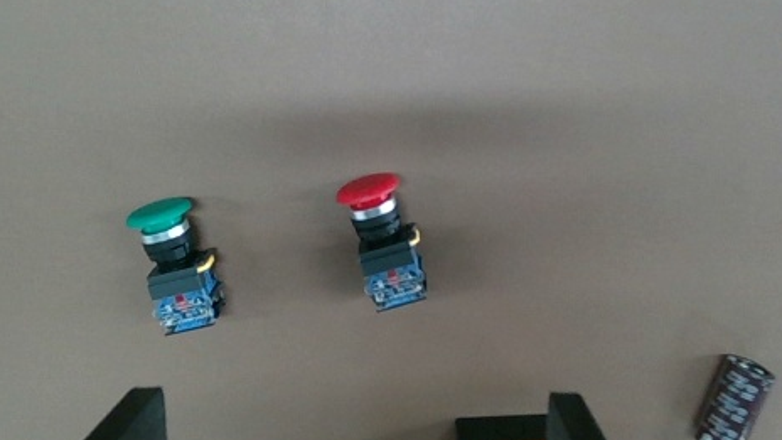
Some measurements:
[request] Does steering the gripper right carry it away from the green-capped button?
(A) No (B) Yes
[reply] B
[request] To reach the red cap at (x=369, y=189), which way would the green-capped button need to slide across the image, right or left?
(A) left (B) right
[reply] B
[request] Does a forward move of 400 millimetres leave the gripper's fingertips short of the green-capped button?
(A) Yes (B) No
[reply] B
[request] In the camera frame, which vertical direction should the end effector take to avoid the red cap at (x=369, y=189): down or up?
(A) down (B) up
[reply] A
